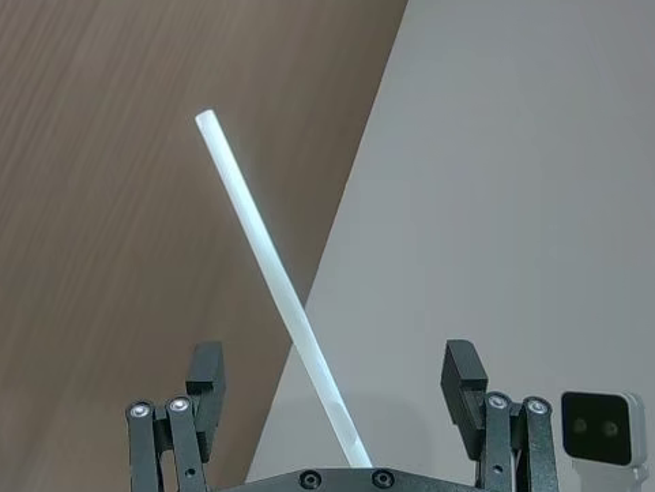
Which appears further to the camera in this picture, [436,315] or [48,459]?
[436,315]

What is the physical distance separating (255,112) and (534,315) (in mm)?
352

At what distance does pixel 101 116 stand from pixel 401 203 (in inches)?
15.26

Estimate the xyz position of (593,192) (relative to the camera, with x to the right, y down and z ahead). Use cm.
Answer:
(27.2, -5.4, 55.0)

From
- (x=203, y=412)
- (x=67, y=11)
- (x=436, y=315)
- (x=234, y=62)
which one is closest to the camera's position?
(x=203, y=412)

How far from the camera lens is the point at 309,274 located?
2.331ft

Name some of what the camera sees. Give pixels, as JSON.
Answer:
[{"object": "straw", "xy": [274, 278]}]

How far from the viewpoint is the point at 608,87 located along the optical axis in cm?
55.0

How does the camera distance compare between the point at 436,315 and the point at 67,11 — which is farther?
the point at 436,315

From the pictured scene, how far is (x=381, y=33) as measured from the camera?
71.0 cm

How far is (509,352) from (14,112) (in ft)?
1.612

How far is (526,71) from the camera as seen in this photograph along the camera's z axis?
1.989 ft

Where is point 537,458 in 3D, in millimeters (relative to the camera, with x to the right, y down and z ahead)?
(56, 57, 144)

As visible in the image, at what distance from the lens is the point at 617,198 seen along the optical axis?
53.6 cm

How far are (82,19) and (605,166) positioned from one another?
1.614 ft

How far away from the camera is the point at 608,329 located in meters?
0.521

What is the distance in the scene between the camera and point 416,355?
0.621 metres

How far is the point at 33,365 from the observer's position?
384 millimetres
